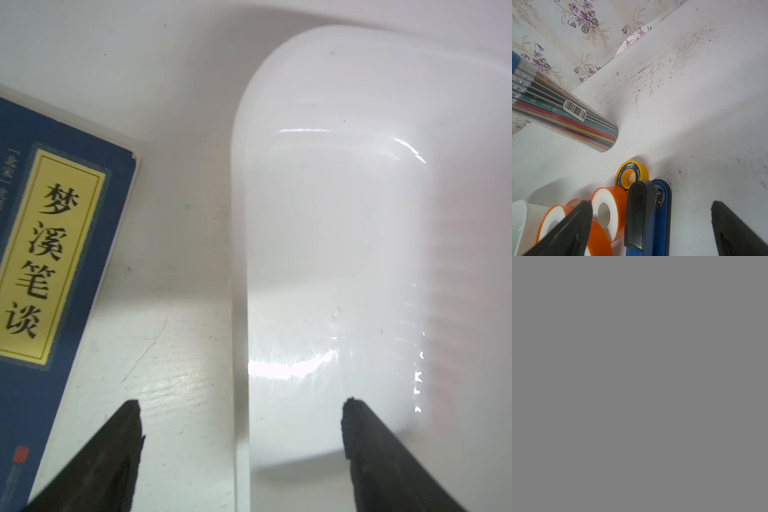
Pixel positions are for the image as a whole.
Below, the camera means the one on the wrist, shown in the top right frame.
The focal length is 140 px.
Query: How far must the arm move sideways so the gripper is aligned with the rolls at (610, 199) in centimeters?
Result: left by 5.6
Query: Still short of the rolls at (610, 199) after the jaws advance 5 cm straight ahead? Write 1 for yes and 0 for no.
Result: 1
